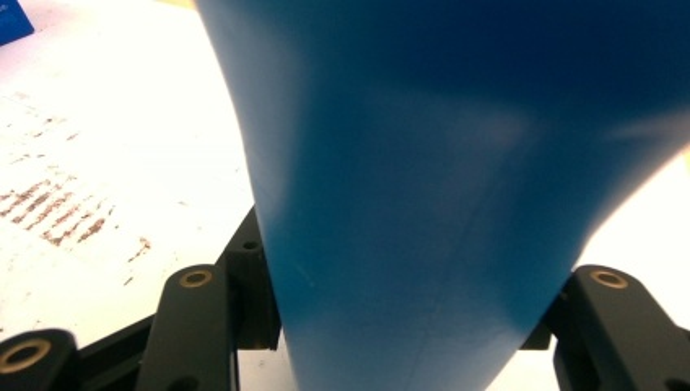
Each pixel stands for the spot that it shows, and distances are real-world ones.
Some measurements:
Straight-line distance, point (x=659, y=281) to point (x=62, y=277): 300mm.
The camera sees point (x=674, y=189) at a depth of 224mm.
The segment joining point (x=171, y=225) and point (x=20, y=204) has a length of 94mm.
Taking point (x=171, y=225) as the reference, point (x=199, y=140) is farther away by 50mm.
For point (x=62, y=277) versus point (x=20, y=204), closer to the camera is point (x=62, y=277).
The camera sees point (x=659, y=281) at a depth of 179mm.
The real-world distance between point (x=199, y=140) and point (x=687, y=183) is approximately 325mm.
